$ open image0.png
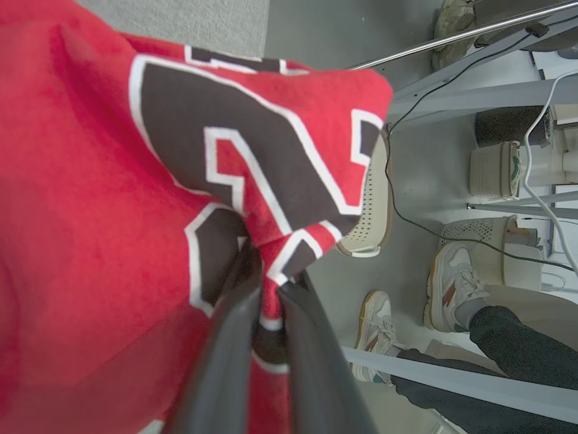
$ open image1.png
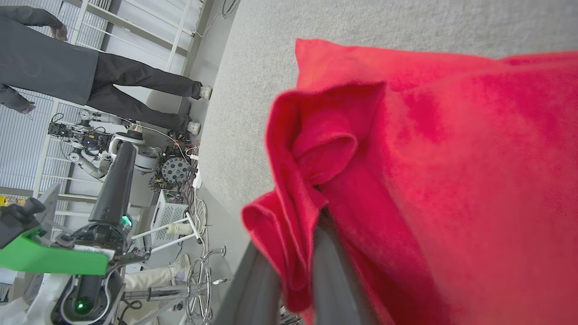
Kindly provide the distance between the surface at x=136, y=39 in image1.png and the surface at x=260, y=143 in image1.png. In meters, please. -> The distance is about 2.925 m.
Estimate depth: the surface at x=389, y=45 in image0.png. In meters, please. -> 1.128 m, roughly.
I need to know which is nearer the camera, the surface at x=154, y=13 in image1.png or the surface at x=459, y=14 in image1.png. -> The surface at x=459, y=14 in image1.png.
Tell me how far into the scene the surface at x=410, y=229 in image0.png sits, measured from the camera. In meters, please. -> Somewhere near 1.284 m.
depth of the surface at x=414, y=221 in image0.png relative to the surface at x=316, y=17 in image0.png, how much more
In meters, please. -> Just about 0.434 m.
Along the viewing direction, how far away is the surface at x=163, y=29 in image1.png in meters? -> The surface at x=163, y=29 in image1.png sits about 2.426 m away.
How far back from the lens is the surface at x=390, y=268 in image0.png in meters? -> The depth is 1.181 m.
